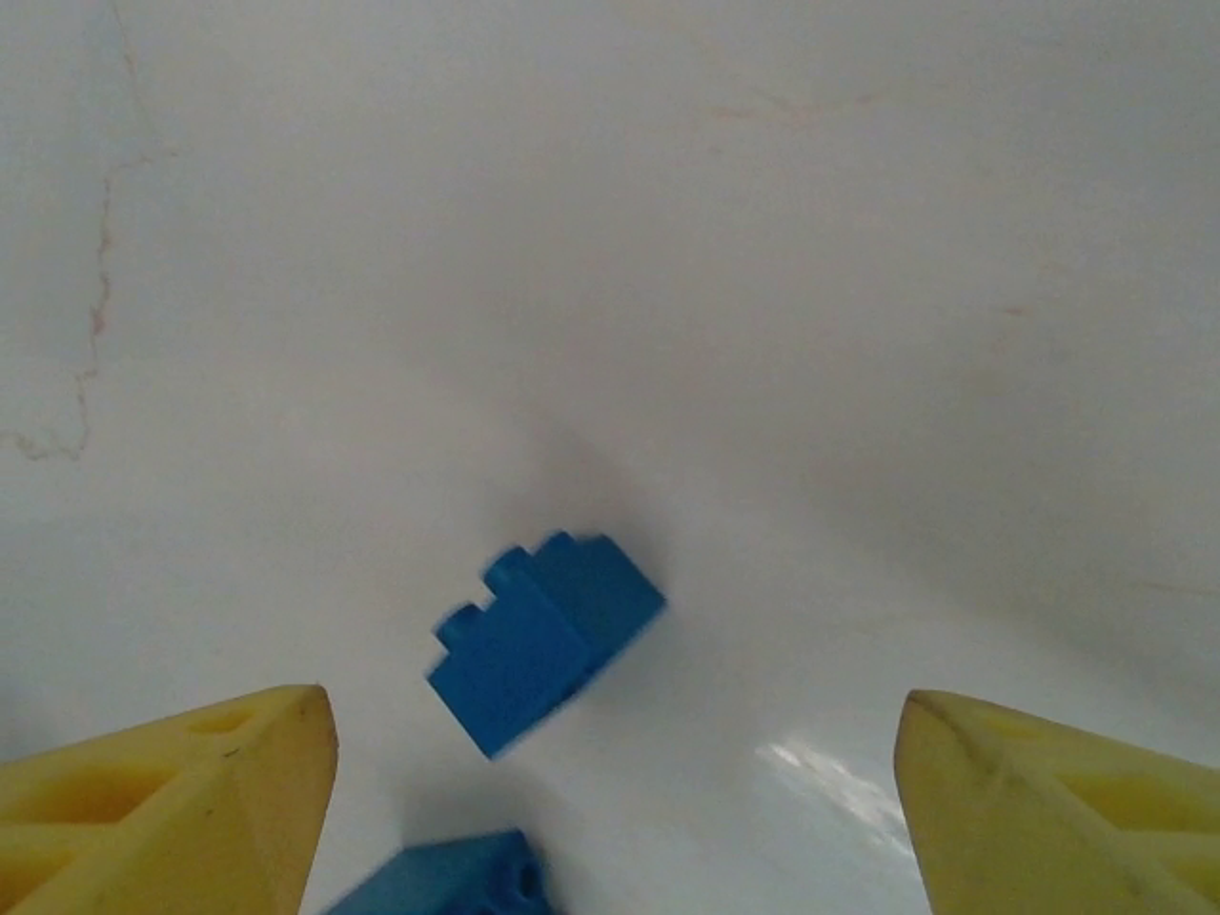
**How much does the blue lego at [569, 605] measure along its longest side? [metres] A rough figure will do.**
0.04 m.

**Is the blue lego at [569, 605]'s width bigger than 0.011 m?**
Yes.

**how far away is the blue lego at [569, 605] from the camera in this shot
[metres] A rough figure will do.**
0.12 m.

